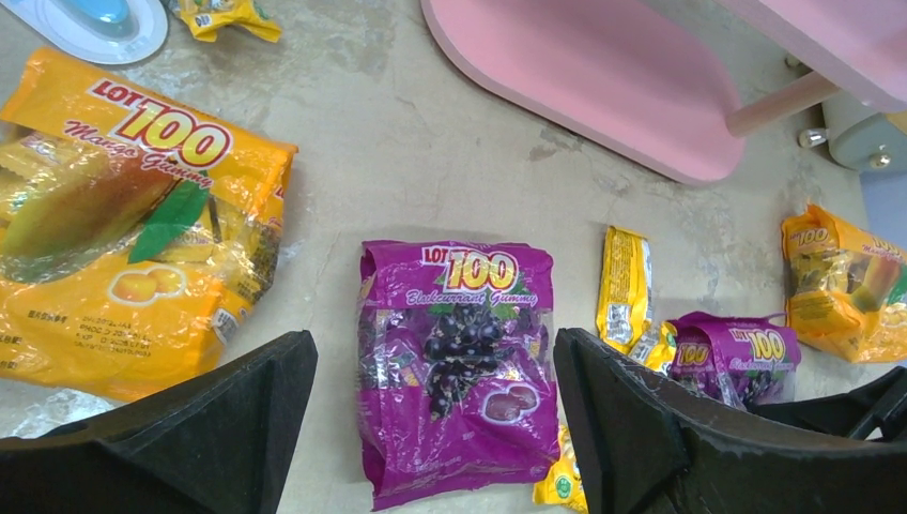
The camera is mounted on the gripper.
Operator: How far forward must the end effector still travel before its fingertips come level with the purple bag at (738, 352)?
(A) 129 millimeters (B) 249 millimeters
Robot: A
Operator: Is the pink board at (590, 61) inside 800 millimeters of the manipulator's finger tips?
(A) Yes (B) No
Robot: A
Operator: Fingertips: closer than 400 millimeters to the packet at (142, 186)?
(A) No (B) Yes
Robot: B
Operator: In the left-right direction, how far is the purple bag at (738, 352) from the fingers?
(A) 252 millimeters to the right (B) 252 millimeters to the left
Robot: A
